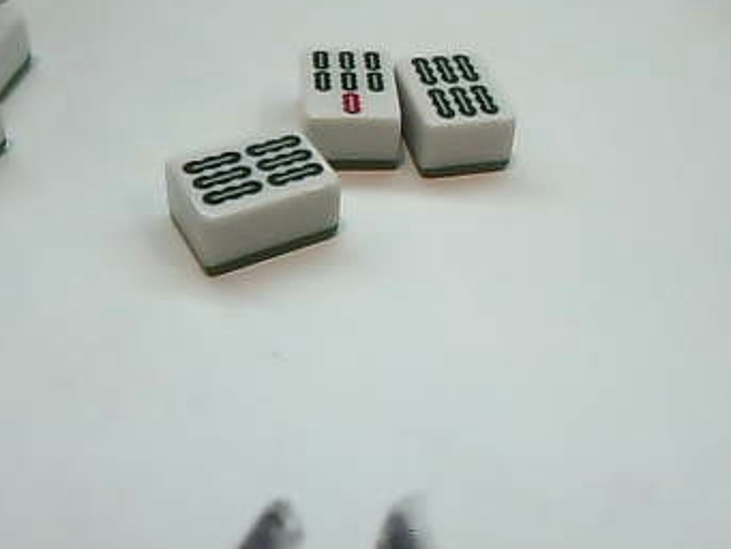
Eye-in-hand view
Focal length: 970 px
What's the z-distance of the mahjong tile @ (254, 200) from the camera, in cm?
It's about 28.8 cm away.
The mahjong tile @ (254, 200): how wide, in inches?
Best guess: 2.0 in.
